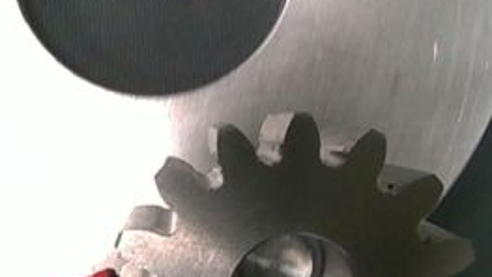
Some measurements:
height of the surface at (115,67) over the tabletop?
0.0 cm
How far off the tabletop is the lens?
13.2 cm
